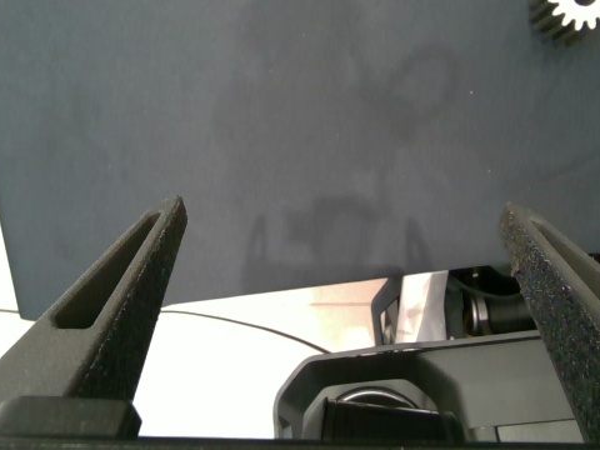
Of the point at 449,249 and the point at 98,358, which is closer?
the point at 98,358

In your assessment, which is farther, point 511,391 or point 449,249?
point 511,391

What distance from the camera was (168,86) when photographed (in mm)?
280

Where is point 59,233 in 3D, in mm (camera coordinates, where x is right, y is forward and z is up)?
(-174, 295, -6)

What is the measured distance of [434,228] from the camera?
27.9 centimetres

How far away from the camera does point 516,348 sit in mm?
316

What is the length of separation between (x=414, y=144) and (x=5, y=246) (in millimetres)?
303

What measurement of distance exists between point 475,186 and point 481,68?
0.079m

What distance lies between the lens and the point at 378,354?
321mm

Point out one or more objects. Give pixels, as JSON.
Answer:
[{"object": "loose gear", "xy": [579, 13]}]

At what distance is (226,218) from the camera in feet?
0.939

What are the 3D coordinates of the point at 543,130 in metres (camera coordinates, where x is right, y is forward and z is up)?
(0.164, 0.268, 0.064)

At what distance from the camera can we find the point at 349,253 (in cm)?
28.4

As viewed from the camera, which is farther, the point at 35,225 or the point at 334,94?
the point at 35,225

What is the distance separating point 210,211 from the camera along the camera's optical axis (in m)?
0.286

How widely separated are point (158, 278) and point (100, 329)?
0.027 meters

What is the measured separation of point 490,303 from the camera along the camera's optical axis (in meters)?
0.826

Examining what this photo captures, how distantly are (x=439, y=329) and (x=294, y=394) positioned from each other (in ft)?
1.868
